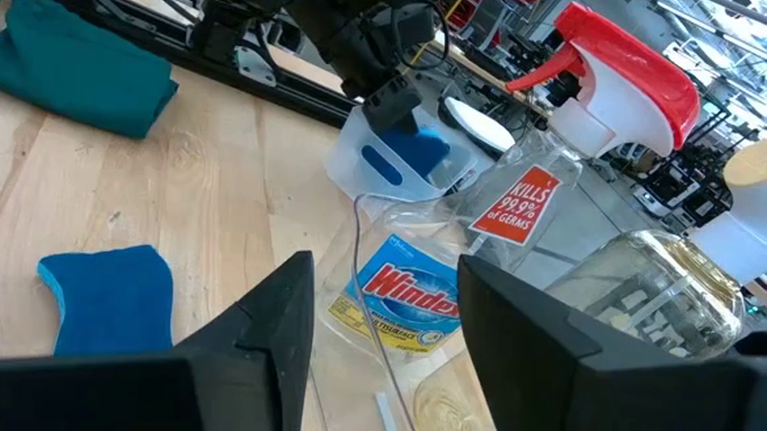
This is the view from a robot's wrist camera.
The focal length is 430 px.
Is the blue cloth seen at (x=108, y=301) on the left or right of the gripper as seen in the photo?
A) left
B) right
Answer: A
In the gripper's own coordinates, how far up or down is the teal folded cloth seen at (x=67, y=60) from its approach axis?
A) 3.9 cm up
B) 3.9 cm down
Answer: A
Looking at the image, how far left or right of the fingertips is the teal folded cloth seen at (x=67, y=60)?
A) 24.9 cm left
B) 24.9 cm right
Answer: A
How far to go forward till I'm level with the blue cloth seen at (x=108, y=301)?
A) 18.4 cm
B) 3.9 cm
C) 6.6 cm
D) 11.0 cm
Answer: D
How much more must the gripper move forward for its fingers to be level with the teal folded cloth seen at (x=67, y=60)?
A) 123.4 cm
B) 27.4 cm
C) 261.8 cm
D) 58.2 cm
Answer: B
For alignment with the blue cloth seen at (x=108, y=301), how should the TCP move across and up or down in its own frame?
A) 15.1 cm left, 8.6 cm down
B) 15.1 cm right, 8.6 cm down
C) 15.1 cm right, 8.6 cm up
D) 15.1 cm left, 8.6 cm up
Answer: A
